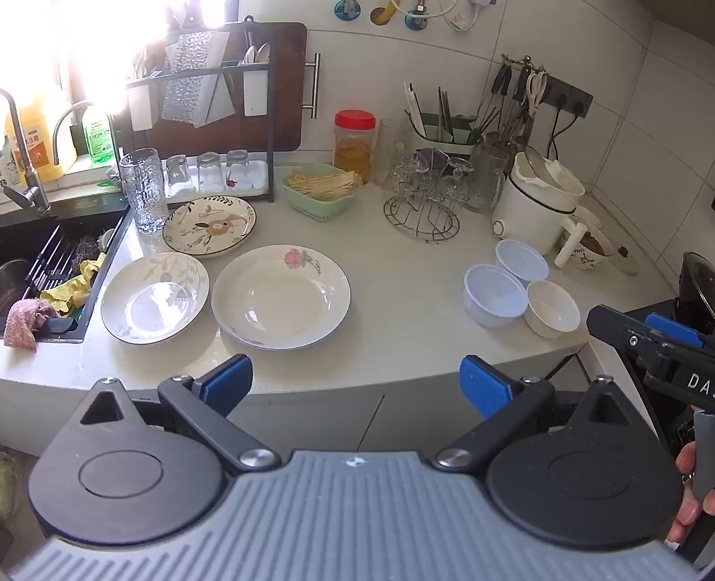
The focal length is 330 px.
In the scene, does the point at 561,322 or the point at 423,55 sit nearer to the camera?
the point at 561,322

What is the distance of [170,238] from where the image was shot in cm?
54.5

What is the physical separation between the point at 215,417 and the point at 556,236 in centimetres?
74.3

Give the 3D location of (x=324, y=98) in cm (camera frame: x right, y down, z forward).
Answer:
(-7.4, -41.4, 68.2)

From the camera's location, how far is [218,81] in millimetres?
487

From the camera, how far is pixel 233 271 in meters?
0.49

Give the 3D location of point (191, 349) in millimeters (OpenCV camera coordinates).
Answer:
(-227, 94, 418)

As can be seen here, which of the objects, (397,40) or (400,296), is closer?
(400,296)

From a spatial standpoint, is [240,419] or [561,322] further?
[561,322]

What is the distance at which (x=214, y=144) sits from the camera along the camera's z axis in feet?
2.08

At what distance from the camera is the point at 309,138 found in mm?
756

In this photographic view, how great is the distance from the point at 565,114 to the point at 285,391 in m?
1.05

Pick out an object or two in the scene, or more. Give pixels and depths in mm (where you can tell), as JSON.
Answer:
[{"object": "wire glass stand", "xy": [422, 210]}, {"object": "patterned plate", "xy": [209, 226], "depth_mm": 595}, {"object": "white cooker", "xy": [536, 210], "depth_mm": 597}, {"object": "tall glass", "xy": [144, 197]}, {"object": "cream bowl", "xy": [552, 309], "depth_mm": 552}, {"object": "rose plate", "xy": [280, 296], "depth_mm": 499}]

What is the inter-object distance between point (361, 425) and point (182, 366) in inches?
12.01

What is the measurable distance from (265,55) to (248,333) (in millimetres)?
473

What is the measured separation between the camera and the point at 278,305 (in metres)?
0.49

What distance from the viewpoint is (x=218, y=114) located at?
1.771ft

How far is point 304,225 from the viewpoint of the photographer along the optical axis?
0.64m
